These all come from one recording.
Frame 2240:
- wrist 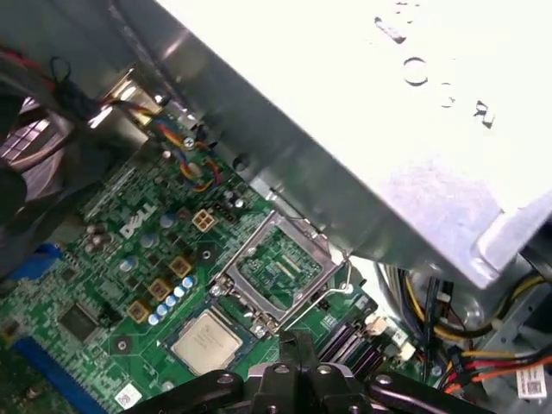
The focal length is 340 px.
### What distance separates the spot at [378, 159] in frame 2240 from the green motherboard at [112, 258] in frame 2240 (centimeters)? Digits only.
19

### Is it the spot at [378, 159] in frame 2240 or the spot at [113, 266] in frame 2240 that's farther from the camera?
spot at [113, 266] in frame 2240

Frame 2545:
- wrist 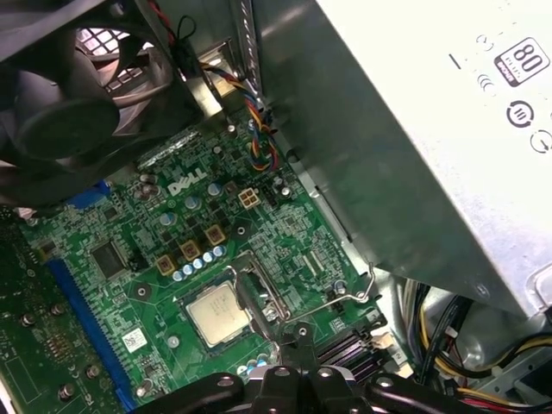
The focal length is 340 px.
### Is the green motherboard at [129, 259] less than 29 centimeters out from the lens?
yes

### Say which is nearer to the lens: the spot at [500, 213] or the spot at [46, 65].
spot at [500, 213]

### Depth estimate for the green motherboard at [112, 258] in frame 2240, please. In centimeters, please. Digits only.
21

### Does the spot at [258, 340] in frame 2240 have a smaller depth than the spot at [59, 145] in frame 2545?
no

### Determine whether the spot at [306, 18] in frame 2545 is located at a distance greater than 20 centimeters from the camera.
no

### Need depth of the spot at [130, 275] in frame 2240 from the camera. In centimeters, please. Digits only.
21

